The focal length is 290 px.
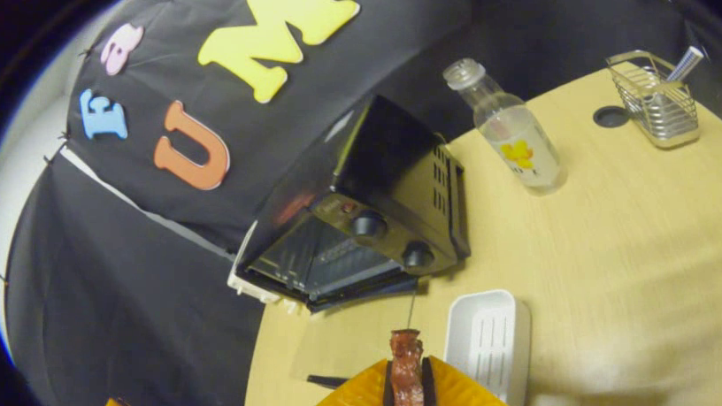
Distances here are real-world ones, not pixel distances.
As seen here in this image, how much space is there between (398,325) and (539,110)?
0.46m

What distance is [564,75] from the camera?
42.5 centimetres

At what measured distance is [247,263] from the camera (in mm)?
409

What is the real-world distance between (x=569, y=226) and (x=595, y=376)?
0.595 feet

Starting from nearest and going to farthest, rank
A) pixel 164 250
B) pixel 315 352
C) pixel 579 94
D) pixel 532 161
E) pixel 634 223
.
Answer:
1. pixel 634 223
2. pixel 532 161
3. pixel 579 94
4. pixel 315 352
5. pixel 164 250

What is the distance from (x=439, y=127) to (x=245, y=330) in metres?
1.01

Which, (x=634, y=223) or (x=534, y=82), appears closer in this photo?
(x=634, y=223)

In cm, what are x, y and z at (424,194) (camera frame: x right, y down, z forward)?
(7.0, -1.2, 31.2)

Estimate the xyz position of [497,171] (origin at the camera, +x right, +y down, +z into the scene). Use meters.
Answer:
(0.205, -0.062, 0.396)

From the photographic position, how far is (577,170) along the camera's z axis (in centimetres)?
27.6

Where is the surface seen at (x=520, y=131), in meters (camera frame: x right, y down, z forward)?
(0.158, -0.091, 0.251)

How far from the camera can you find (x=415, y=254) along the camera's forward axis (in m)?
0.28

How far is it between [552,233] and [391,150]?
21.1 cm

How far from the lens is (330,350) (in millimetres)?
423

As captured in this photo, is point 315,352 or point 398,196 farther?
point 315,352

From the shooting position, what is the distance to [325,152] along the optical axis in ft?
1.14

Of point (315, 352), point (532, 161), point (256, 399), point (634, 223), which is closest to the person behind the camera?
point (634, 223)

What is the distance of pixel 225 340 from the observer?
928 mm

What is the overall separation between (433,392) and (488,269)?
0.25 meters

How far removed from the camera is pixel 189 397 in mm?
721

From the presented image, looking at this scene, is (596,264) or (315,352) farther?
(315,352)

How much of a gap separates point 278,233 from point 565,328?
33.3 cm

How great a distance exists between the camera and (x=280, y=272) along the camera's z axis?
1.498 feet
